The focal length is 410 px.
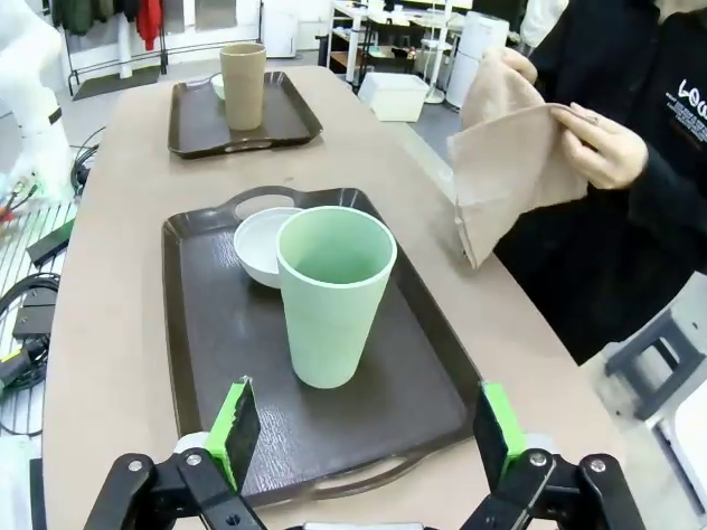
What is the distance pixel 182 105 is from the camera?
0.828 meters

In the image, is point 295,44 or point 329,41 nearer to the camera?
point 329,41

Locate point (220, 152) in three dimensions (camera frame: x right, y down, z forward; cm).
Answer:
(-23.4, -19.9, 67.4)

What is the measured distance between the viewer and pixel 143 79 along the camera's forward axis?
130.72 inches

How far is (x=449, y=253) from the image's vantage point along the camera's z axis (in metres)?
0.546

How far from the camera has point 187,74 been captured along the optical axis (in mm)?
3440

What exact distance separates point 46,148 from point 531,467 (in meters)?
1.045

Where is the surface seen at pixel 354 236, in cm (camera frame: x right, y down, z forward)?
(0.0, -2.3, 32.6)

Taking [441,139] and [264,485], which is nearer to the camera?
[264,485]

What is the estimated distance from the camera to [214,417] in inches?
13.54

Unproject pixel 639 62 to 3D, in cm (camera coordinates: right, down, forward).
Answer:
(36.5, -26.5, 38.3)

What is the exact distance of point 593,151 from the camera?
362 millimetres

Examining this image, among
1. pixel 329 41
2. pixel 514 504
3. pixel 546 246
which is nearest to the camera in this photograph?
pixel 514 504

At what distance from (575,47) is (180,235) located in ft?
2.044

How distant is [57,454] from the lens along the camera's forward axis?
0.952 ft

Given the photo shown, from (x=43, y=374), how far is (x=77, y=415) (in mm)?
249

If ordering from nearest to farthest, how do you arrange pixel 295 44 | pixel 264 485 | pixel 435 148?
pixel 264 485 → pixel 435 148 → pixel 295 44

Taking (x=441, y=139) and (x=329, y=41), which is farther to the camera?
(x=329, y=41)

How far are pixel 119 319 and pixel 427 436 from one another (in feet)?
1.186

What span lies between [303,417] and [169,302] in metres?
0.193

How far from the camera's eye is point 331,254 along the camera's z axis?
33.9 centimetres

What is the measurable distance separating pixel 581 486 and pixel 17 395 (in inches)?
27.74

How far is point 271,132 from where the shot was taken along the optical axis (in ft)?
2.442
